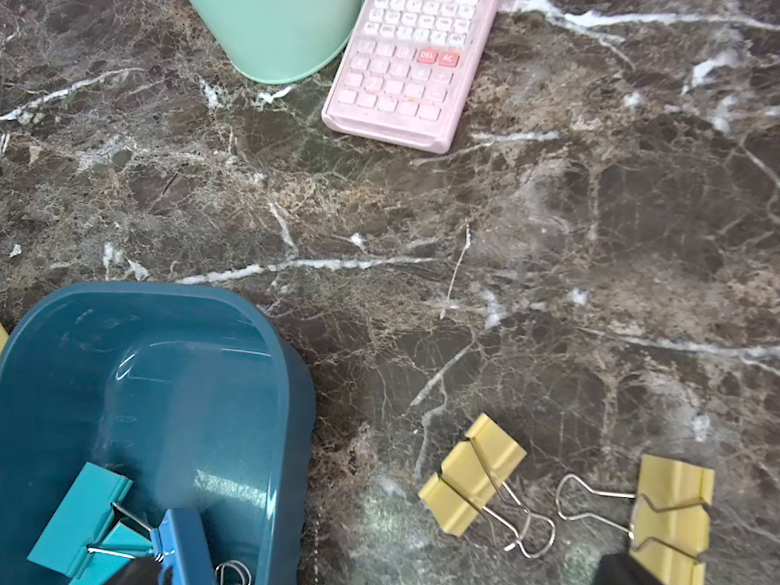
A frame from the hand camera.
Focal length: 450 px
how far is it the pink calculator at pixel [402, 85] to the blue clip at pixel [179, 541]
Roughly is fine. 26 cm
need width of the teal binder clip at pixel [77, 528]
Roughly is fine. 3 cm
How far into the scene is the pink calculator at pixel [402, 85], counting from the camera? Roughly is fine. 26 cm
